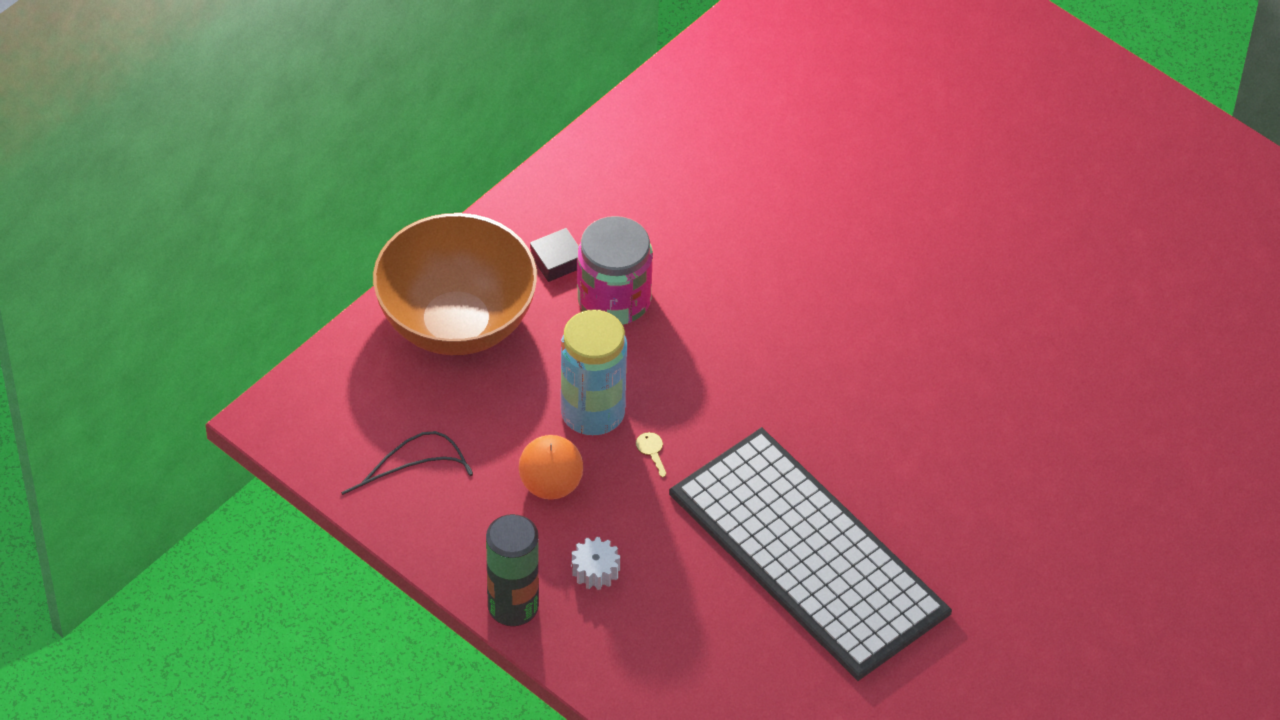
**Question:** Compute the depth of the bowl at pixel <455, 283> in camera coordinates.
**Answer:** 4.04 metres

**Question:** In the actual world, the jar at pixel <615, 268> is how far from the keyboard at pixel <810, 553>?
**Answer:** 0.38 metres

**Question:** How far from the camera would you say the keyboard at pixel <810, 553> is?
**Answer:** 3.82 metres

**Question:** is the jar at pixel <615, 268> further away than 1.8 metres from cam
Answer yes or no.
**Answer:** Yes

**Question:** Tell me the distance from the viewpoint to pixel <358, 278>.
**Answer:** 4.72 metres

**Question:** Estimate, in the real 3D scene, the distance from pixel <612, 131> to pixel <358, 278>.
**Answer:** 0.64 metres

